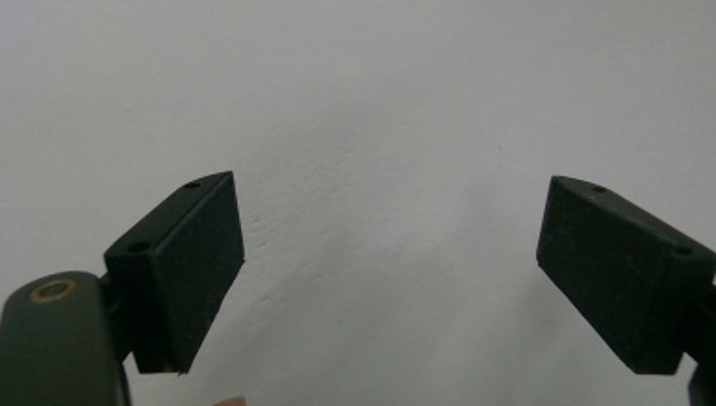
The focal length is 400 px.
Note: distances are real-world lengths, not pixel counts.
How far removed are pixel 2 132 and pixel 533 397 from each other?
0.220 meters

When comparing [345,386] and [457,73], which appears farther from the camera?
[457,73]

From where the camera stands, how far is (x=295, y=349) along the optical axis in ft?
0.408

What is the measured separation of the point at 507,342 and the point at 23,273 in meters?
0.164

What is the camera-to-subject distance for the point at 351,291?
130mm

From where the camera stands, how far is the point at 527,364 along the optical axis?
0.386 ft

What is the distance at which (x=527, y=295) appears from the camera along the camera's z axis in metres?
0.125

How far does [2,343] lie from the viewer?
0.189ft

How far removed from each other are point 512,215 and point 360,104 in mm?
72

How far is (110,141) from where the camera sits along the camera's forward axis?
0.529 feet

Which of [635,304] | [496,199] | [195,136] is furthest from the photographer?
[195,136]

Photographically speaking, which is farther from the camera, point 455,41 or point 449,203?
point 455,41

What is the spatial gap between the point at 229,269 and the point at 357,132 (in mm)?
78

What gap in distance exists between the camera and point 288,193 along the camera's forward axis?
5.77 inches

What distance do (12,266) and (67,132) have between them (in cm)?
5.6

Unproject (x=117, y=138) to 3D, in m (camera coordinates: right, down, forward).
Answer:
(-0.096, -0.026, 0.162)

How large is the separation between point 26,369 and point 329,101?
130mm

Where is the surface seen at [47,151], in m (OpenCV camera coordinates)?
(-0.124, -0.021, 0.161)

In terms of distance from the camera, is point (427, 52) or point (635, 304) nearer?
point (635, 304)

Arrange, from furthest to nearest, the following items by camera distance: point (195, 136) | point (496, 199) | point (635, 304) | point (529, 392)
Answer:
point (195, 136) → point (496, 199) → point (529, 392) → point (635, 304)

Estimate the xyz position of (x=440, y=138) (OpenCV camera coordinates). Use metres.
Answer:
(0.031, -0.024, 0.151)

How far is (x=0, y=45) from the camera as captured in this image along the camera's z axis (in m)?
0.188

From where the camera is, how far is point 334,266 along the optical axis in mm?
134
